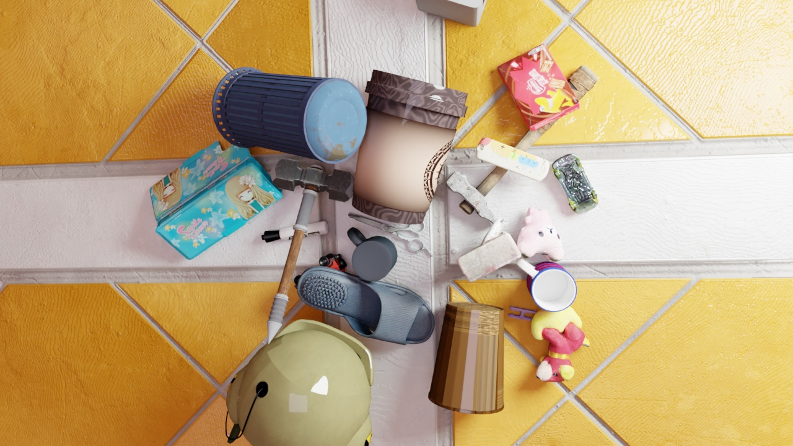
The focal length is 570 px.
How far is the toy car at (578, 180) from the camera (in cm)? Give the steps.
Opposite edges: (561, 156), (588, 210)
Actual size ≈ 10.5 cm
Size in pixels = √((588 − 561)² + (210 − 156)²) = 60 px
Distance = focal length × actual size ÷ size in pixels = 570 × 10.5 ÷ 60 = 99.8 cm
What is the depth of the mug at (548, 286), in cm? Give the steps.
Opposite edges: (526, 286), (577, 286)
Actual size ≈ 8.7 cm
Size in pixels = 577 − 526 = 51 px
Distance = focal length × actual size ÷ size in pixels = 570 × 8.7 ÷ 51 = 97.2 cm
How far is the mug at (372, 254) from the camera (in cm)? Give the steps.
Opposite edges: (350, 228), (383, 278)
Actual size ≈ 10.7 cm
Size in pixels = √((383 − 350)² + (278 − 228)²) = 60 px
Distance = focal length × actual size ÷ size in pixels = 570 × 10.7 ÷ 60 = 101.7 cm
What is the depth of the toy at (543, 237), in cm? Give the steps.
Opposite edges: (531, 207), (531, 257)
Actual size ≈ 8.7 cm
Size in pixels = 257 − 207 = 50 px
Distance = focal length × actual size ÷ size in pixels = 570 × 8.7 ÷ 50 = 99.2 cm
